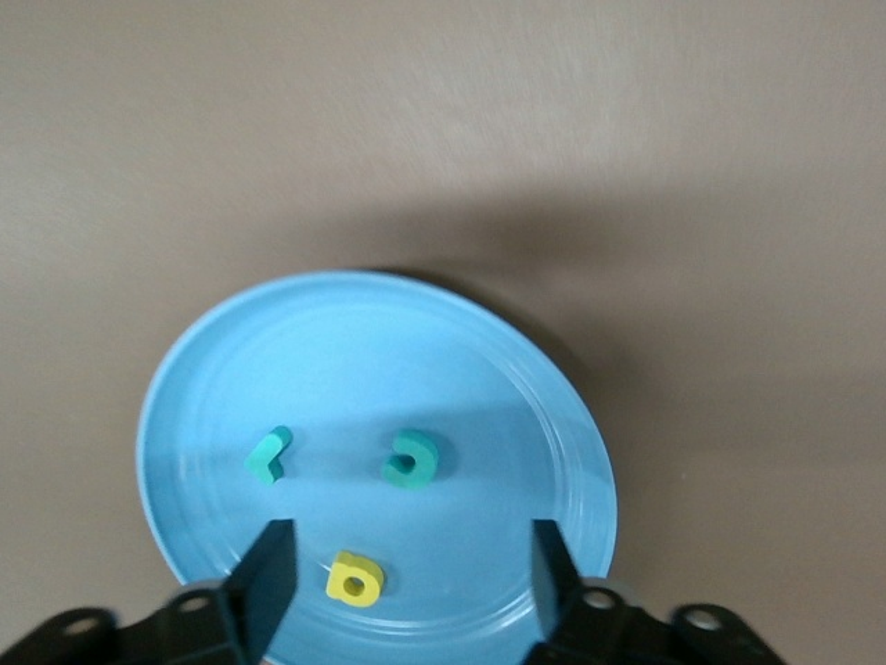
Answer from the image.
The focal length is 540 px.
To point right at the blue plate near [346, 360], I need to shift 3.0 centimetres to the left and 4.9 centimetres up.
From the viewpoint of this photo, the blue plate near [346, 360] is 21.4 centimetres away.
